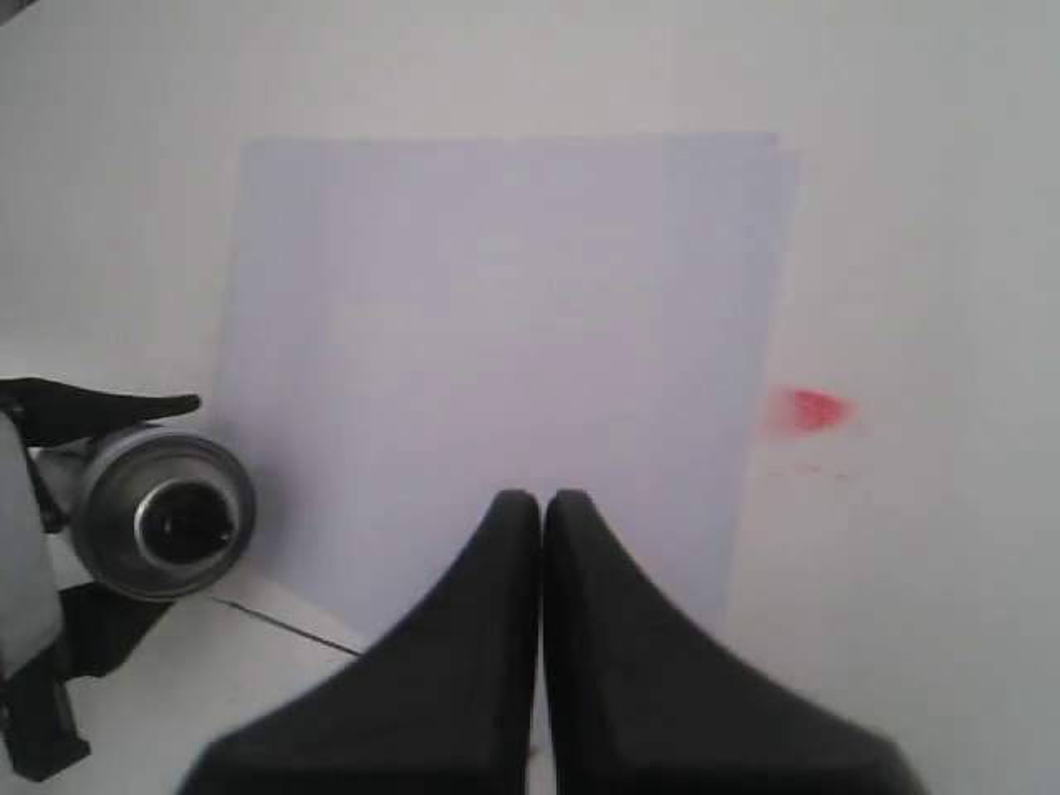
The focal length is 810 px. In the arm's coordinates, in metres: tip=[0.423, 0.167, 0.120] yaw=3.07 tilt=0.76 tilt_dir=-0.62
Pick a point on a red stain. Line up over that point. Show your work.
Red stain: at (807, 409)
Going straight down, the gripper lands at: (834, 496)
Error right in the image ≈ -0.009 m
Error up in the image ≈ 0.023 m
Image right, in the arm's axes = (cos(yaw), sin(yaw)) = (cos(3.07), sin(3.07)) = (-0.997, 0.072)
Image up, in the arm's axes = (-sin(yaw), cos(yaw)) = (-0.072, -0.997)
Move = error right * image right + error up * image up = -0.009 * (-0.997, 0.072) + 0.023 * (-0.072, -0.997) = (0.007, -0.024) m
Target = tip + move = (0.423, 0.167) + (0.007, -0.024) = (0.430, 0.143) m
Length of the move = sqrt(0.007^2 + (-0.024)^2) = 0.025 m
Lined up before the move (within 0.02 m)? 0.025 >= 0.02, so no
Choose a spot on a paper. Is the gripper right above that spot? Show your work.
Paper: at (496, 315)
Going straight down, the gripper lands at: (834, 496)
Error right in the image ≈ -0.127 m
Error up in the image ≈ 0.053 m
Image right, in the arm's axes = (cos(yaw), sin(yaw)) = (cos(3.07), sin(3.07)) = (-0.997, 0.072)
Image up, in the arm's axes = (-sin(yaw), cos(yaw)) = (-0.072, -0.997)
Move = error right * image right + error up * image up = -0.127 * (-0.997, 0.072) + 0.053 * (-0.072, -0.997) = (0.123, -0.062) m
Target = tip + move = (0.423, 0.167) + (0.123, -0.062) = (0.546, 0.105) m
Length of the move = sqrt(0.123^2 + (-0.062)^2) = 0.138 m
Lined up (within 0.02 m)? 0.138 >= 0.02, so no
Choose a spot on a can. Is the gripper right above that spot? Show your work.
Can: at (98, 496)
Going straight down, the gripper lands at: (834, 496)
Error right in the image ≈ -0.227 m
Error up in the image ≈ -0.015 m
Image right, in the arm's axes = (cos(yaw), sin(yaw)) = (cos(3.07), sin(3.07)) = (-0.997, 0.072)
Image up, in the arm's axes = (-sin(yaw), cos(yaw)) = (-0.072, -0.997)
Move = error right * image right + error up * image up = -0.227 * (-0.997, 0.072) + (-0.015) * (-0.072, -0.997) = (0.227, -0.001) m
Target = tip + move = (0.423, 0.167) + (0.227, -0.001) = (0.650, 0.166) m
Length of the move = sqrt(0.227^2 + (-0.001)^2) = 0.227 m
Lined up (within 0.02 m)? 0.227 >= 0.02, so no
